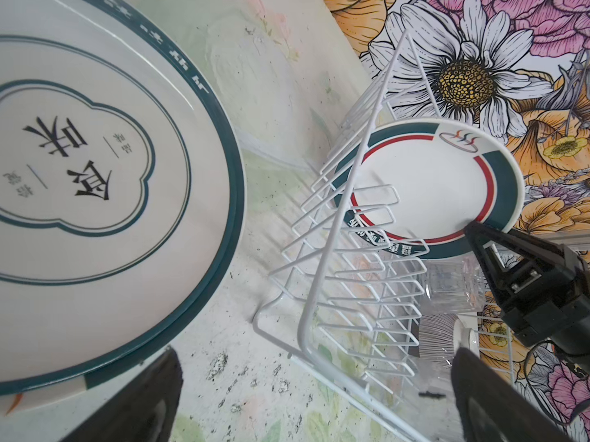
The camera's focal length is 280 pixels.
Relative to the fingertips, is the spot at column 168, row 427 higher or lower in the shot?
The spot at column 168, row 427 is lower in the shot.
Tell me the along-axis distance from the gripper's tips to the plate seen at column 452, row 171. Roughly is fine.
Around 20 cm forward.
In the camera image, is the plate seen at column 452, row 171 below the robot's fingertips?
No.
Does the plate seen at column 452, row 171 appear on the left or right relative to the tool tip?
The plate seen at column 452, row 171? right.
